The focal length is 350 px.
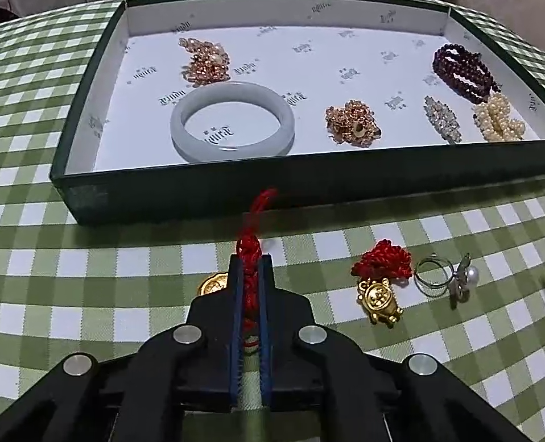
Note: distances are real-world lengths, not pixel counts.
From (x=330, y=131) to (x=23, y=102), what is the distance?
8.85 inches

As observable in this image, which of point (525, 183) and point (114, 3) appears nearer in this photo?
point (525, 183)

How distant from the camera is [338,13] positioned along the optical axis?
285 mm

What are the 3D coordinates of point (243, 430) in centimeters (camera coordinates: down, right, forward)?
(7.5, -0.9, 10.9)

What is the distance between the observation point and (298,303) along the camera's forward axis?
3.85 inches

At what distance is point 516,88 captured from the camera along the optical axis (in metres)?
0.238

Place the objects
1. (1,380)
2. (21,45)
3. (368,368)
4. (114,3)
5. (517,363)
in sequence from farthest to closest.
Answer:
(114,3) → (21,45) → (517,363) → (1,380) → (368,368)

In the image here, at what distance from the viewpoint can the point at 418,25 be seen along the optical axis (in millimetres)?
303

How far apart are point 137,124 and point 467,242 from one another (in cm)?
19.7

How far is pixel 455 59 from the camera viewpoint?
265mm

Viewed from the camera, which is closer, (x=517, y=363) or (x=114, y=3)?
(x=517, y=363)

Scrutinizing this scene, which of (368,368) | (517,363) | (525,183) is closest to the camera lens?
(368,368)

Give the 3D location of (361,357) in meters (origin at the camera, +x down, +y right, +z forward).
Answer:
(0.031, 0.020, 0.074)

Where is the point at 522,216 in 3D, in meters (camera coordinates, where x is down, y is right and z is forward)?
(0.002, 0.153, 0.175)

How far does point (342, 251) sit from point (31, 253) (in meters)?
0.146

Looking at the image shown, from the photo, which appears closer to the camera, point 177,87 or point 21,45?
point 177,87

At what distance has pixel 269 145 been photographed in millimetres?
180

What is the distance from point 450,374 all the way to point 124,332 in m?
0.114

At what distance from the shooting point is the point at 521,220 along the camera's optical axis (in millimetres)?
174

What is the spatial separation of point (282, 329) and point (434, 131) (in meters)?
0.183

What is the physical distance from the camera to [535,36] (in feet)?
3.756

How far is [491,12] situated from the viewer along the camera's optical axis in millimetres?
1228

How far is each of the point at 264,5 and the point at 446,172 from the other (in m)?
0.217
